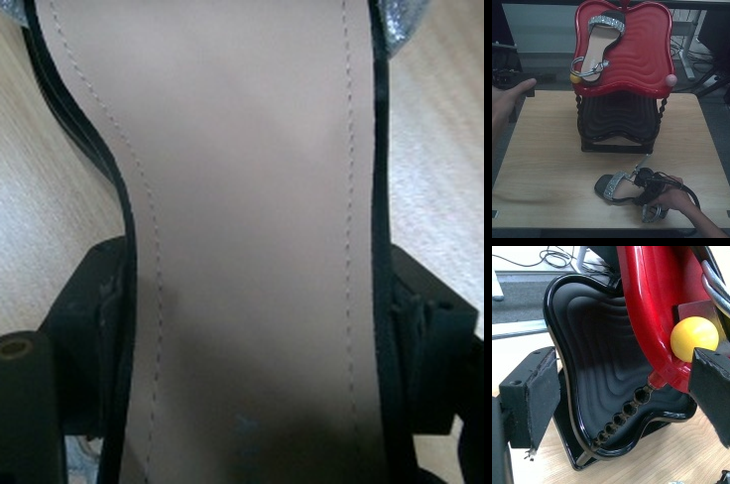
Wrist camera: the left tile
**How far away from the viewer does the surface at (263,321) sit in centimetres? A rough figure will do.**
The camera is 8 cm from the surface at (263,321).

**what depth is the sandal seen at (250,152) at
I need it in centimetres. A rough figure will do.**
I'd say 8 cm.

**Depth estimate for the surface at (428,107), please. I need it in centimetres. A rough figure will do.**
I'd say 12 cm.

**How far does the sandal seen at (250,152) sit from the surface at (428,107) in centimetres? A rough figure will do.**
Around 6 cm, point to point.

